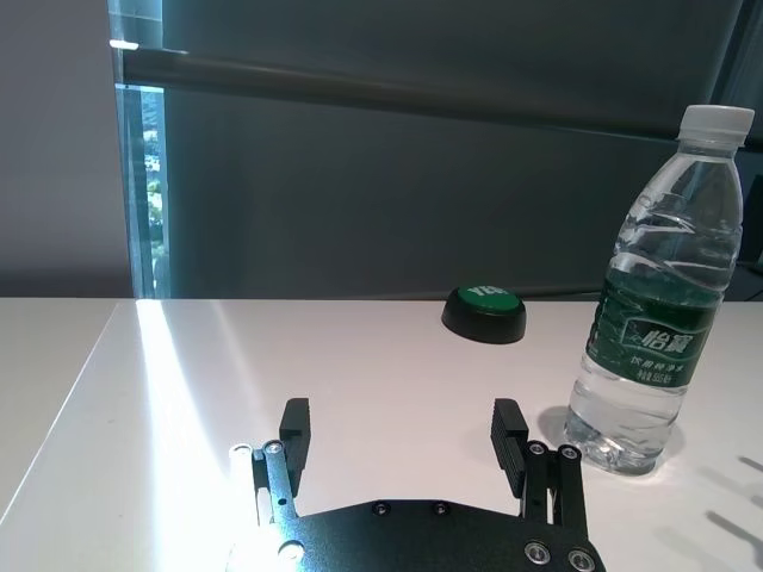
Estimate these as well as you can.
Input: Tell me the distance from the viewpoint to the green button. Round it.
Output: About 0.48 m from the camera.
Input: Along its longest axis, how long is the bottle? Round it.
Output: close to 0.23 m
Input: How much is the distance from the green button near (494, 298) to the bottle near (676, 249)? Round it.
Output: Roughly 0.23 m.
